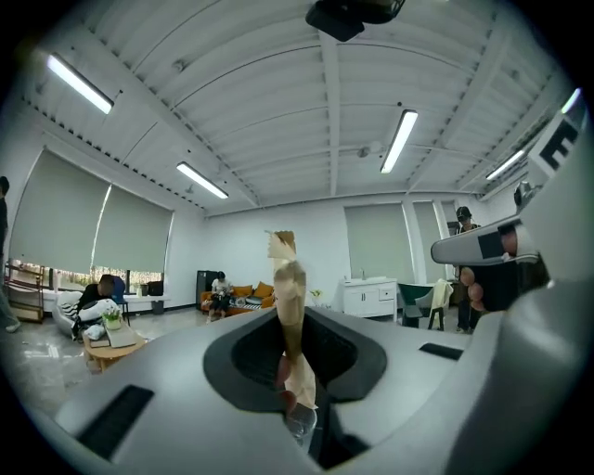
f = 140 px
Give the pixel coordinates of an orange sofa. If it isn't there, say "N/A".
(247, 291)
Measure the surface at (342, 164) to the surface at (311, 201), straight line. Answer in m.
1.21 m
